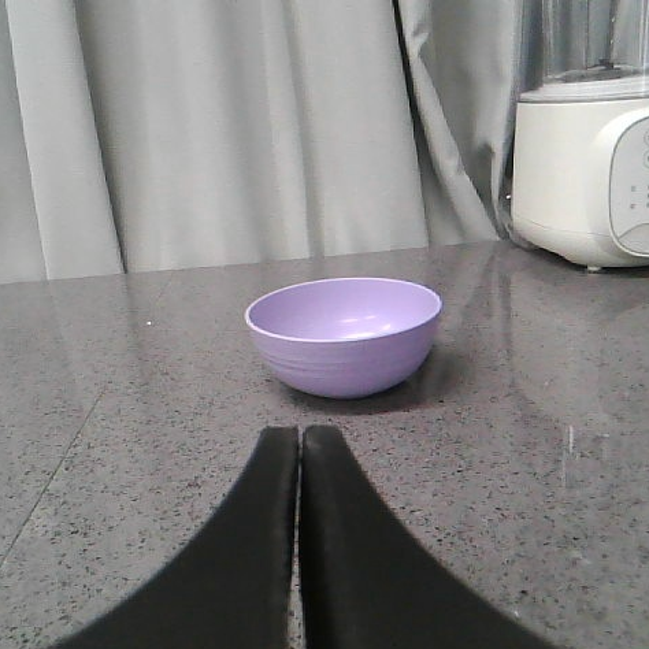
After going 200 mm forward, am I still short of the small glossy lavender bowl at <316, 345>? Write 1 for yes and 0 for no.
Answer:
1
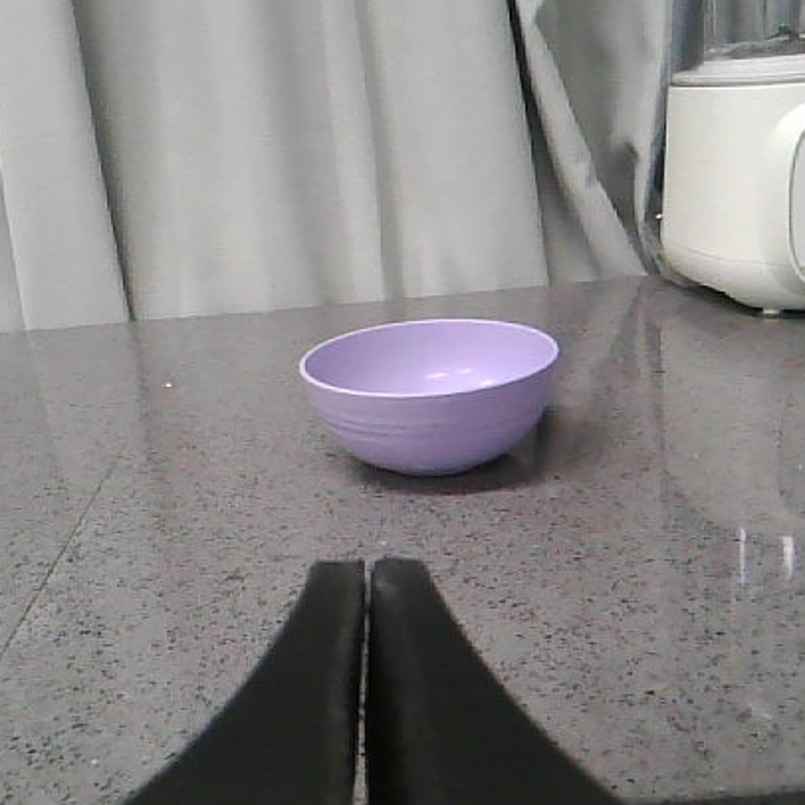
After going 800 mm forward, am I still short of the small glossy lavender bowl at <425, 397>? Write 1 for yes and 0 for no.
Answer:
0
